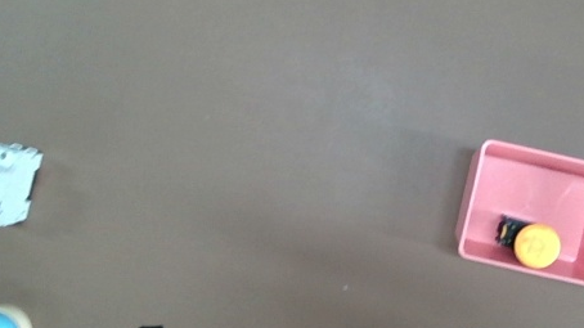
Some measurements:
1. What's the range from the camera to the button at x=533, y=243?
roughly 43.3 cm
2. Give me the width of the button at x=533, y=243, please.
roughly 3.7 cm
